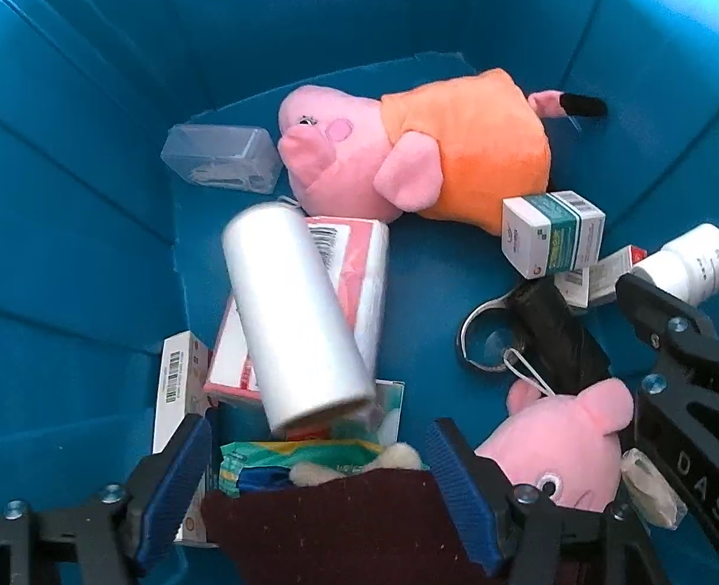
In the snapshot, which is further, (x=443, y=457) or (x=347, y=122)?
(x=347, y=122)

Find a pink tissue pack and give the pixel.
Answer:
(358,281)

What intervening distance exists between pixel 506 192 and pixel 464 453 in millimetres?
154

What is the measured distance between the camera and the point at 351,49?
10.93 inches

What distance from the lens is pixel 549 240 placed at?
17.3 cm

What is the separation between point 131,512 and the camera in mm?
59

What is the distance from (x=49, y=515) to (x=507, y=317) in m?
0.241

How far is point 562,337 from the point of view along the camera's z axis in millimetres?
181

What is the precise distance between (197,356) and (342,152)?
0.488 ft

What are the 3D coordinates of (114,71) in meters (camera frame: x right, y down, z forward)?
(-0.186, -0.185, 0.201)

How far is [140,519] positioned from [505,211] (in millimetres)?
210

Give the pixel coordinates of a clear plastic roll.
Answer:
[296, 322]

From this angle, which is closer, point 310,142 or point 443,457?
point 443,457

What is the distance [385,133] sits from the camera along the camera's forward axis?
0.652 ft

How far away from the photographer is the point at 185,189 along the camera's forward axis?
0.273 meters

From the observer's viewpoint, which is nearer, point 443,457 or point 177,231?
point 443,457

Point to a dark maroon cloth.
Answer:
[376,565]

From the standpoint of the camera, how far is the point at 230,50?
24.2 centimetres

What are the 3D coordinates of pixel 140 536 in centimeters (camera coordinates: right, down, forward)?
(-4.6, 5.2, 5.4)

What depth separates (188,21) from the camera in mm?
202
